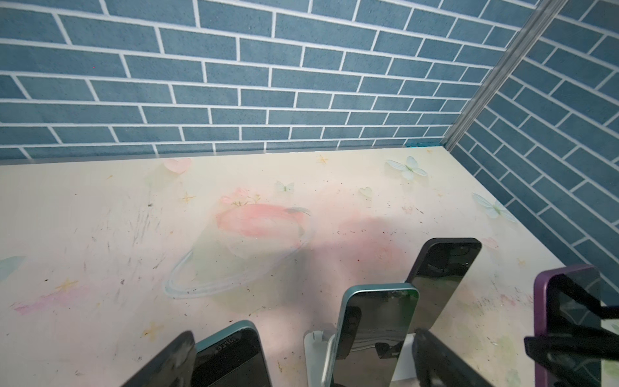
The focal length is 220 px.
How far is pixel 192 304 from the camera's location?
29.8 centimetres

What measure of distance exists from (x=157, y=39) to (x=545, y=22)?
82.2 cm

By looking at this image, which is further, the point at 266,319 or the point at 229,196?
the point at 229,196

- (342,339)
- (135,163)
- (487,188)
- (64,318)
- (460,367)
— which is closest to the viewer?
(460,367)

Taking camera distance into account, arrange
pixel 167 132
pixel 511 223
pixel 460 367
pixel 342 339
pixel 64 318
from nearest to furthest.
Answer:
pixel 460 367, pixel 342 339, pixel 64 318, pixel 167 132, pixel 511 223

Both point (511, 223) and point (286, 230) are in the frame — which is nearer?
point (286, 230)

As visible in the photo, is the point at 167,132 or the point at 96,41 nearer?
the point at 96,41

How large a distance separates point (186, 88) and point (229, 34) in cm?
12.4

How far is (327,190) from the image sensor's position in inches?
20.24

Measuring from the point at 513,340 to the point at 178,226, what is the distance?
23.61 inches

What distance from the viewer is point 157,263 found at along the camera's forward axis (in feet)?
1.070

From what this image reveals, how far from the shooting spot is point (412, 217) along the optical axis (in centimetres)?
51.5

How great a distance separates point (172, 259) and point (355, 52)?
0.512m

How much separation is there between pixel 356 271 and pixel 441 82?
0.537m

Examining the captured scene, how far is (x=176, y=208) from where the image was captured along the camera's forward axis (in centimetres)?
39.8

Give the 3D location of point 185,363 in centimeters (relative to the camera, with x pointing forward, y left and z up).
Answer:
(7.6, 4.6, -5.9)

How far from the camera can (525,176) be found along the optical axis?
2.005ft

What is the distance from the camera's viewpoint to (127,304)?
0.924 feet

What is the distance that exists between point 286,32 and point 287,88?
0.313ft

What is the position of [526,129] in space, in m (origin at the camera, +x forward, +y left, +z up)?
(0.607, -0.562, 0.152)

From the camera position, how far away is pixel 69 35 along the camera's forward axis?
338mm

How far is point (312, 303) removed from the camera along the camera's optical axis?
0.335 meters

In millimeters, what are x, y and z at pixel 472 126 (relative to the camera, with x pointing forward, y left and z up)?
(734, -513, 194)
